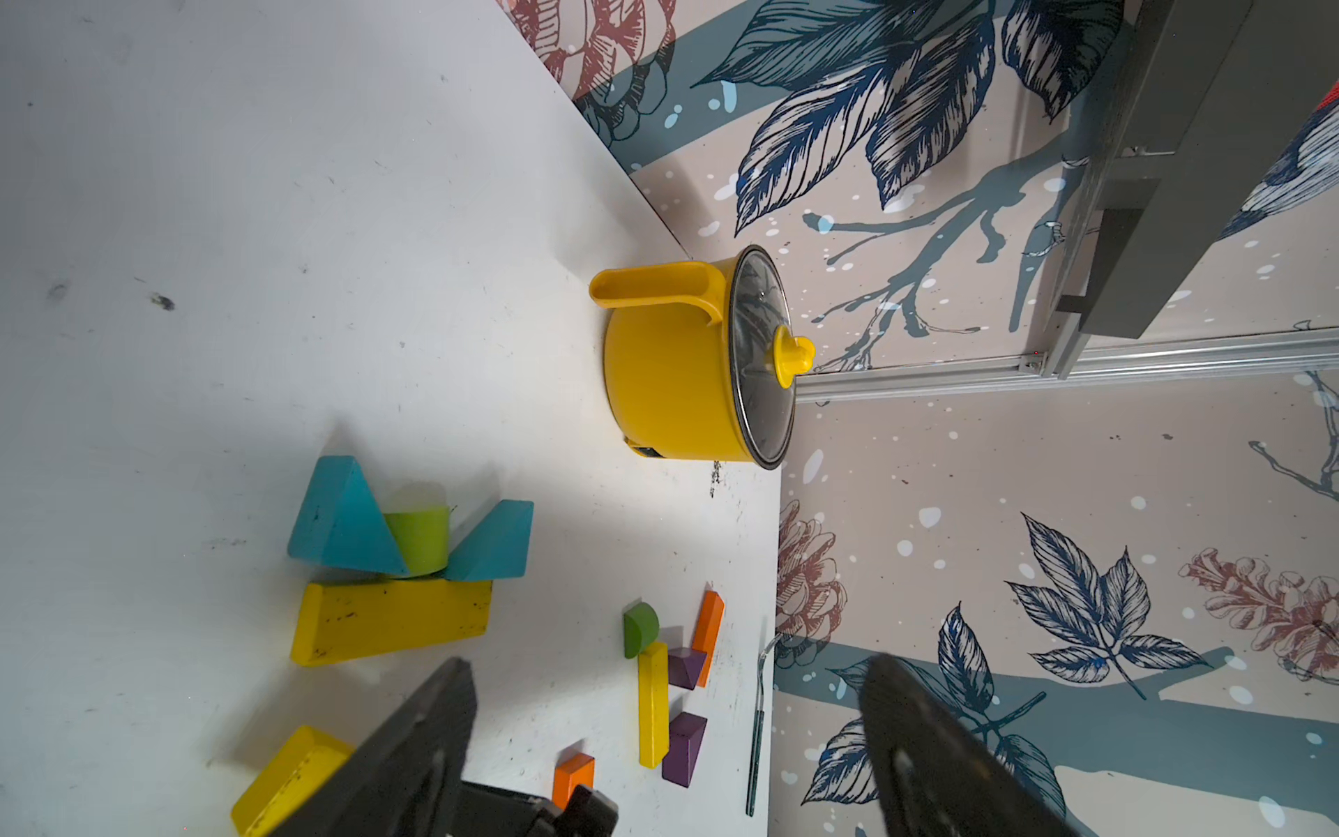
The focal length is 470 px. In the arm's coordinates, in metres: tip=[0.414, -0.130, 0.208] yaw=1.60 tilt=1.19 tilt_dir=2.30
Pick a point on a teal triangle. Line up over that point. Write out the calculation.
Teal triangle: pixel (341, 533)
Where the gripper would land: (233, 590)
Gap right in the picture ≈ 0.021 m
Gap up in the picture ≈ 0.020 m
Picture right, in the arm's axes = (cos(yaw), sin(yaw)) = (cos(1.60), sin(1.60)) = (-0.029, 1.000)
Picture up, in the arm's axes = (-sin(yaw), cos(yaw)) = (-1.000, -0.029)
Move = gap right × picture right + gap up × picture up = 0.021 × (-0.029, 1.000) + 0.020 × (-1.000, -0.029) = (-0.021, 0.020) m
New position = tip + move = (0.414, -0.130) + (-0.021, 0.020) = (0.393, -0.110) m
Distance to move = √((-0.021)² + 0.020²) = 0.029 m
Lined up already (within 0.02 m)? 0.029 ≥ 0.02, so no
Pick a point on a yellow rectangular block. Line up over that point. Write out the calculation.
Yellow rectangular block: pixel (653, 660)
Where the gripper would land: (233, 590)
Gap right in the picture ≈ 0.300 m
Gap up in the picture ≈ -0.102 m
Picture right, in the arm's axes = (cos(yaw), sin(yaw)) = (cos(1.60), sin(1.60)) = (-0.029, 1.000)
Picture up, in the arm's axes = (-sin(yaw), cos(yaw)) = (-1.000, -0.029)
Move = gap right × picture right + gap up × picture up = 0.300 × (-0.029, 1.000) + (-0.102) × (-1.000, -0.029) = (0.093, 0.303) m
New position = tip + move = (0.414, -0.130) + (0.093, 0.303) = (0.507, 0.173) m
Distance to move = √(0.093² + 0.303²) = 0.317 m
Lined up already (within 0.02 m)? 0.317 ≥ 0.02, so no
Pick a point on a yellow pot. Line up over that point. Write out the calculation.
Yellow pot: pixel (704, 356)
Where the gripper would land: (233, 590)
Gap right in the picture ≈ 0.210 m
Gap up in the picture ≈ 0.126 m
Picture right, in the arm's axes = (cos(yaw), sin(yaw)) = (cos(1.60), sin(1.60)) = (-0.029, 1.000)
Picture up, in the arm's axes = (-sin(yaw), cos(yaw)) = (-1.000, -0.029)
Move = gap right × picture right + gap up × picture up = 0.210 × (-0.029, 1.000) + 0.126 × (-1.000, -0.029) = (-0.132, 0.206) m
New position = tip + move = (0.414, -0.130) + (-0.132, 0.206) = (0.282, 0.076) m
Distance to move = √((-0.132)² + 0.206²) = 0.245 m
Lined up already (within 0.02 m)? 0.245 ≥ 0.02, so no
